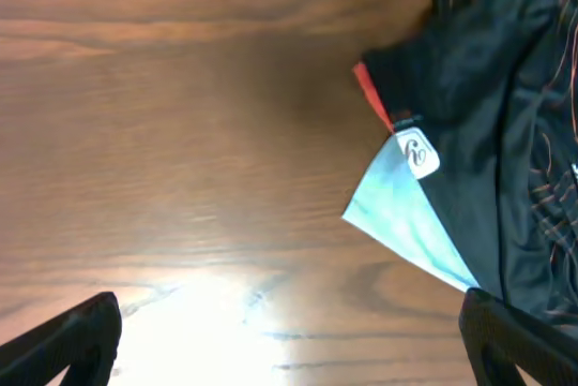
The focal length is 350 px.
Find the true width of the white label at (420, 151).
It measures about 2.0 centimeters.

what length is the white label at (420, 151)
3.6 centimeters, roughly.

